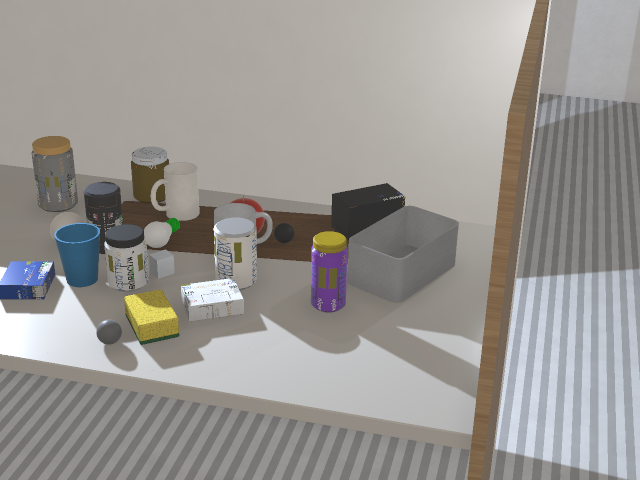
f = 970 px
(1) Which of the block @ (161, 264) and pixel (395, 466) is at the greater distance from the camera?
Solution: pixel (395, 466)
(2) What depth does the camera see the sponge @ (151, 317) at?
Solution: 155 centimeters
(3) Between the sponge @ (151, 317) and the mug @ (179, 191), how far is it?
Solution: 42 centimeters
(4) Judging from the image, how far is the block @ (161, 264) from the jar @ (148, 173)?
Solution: 31 centimeters
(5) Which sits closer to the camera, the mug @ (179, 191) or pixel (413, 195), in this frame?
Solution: the mug @ (179, 191)
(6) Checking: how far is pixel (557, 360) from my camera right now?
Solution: 292 centimeters
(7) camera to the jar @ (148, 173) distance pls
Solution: 198 centimeters
